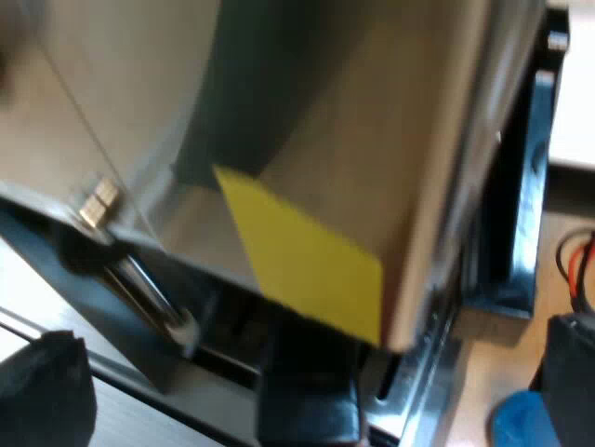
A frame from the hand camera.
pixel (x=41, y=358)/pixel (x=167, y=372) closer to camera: pixel (x=41, y=358)
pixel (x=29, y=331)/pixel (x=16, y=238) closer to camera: pixel (x=16, y=238)
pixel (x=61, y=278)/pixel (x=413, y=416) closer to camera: pixel (x=61, y=278)
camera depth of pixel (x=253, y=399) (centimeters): 27
